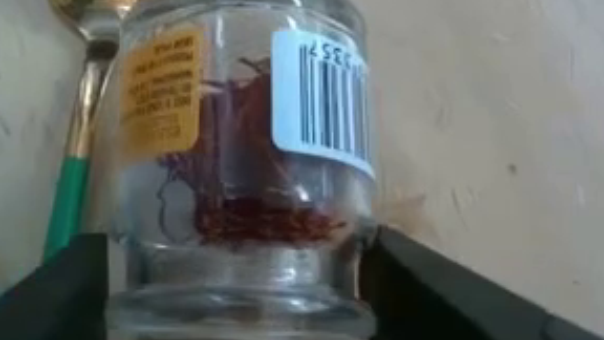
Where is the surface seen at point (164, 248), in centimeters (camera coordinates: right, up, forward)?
(-1.8, -1.0, 9.0)

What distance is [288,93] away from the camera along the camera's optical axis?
9.3cm

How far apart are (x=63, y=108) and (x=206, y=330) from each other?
66 millimetres

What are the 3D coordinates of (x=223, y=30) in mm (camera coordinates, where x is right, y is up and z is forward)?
(-11, 20, 95)

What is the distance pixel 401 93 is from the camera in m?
0.139

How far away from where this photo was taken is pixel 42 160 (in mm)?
128

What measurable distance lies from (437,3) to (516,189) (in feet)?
0.136

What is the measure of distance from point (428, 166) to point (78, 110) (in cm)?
6.8

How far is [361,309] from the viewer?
95 millimetres

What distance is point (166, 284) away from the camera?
3.52 inches

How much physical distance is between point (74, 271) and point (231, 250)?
0.021 m

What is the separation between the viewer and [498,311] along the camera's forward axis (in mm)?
81

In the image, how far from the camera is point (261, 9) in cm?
9.6

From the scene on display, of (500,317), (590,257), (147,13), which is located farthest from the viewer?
(590,257)

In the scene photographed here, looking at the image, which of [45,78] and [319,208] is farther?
[45,78]

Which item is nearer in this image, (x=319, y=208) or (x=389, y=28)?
(x=319, y=208)

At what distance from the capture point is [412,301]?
9.0cm
